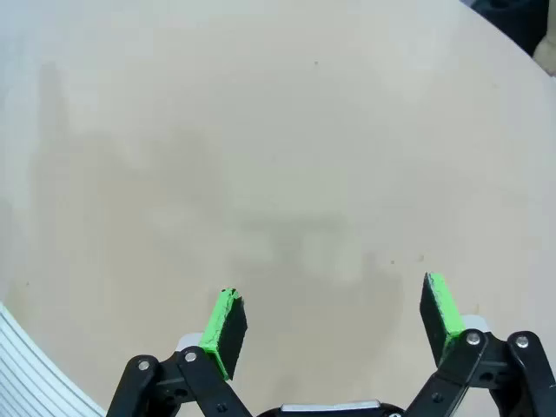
depth to the spot at <25, 178>	27.8 centimeters
measured distance the spot at <261, 32> to the spot at <29, 321>	38.4 centimeters
distance between the spot at <110, 236> and the spot at <422, 380>	29.8 centimeters
Euclidean the spot at <25, 178>–the spot at <165, 237>	20.0 centimeters
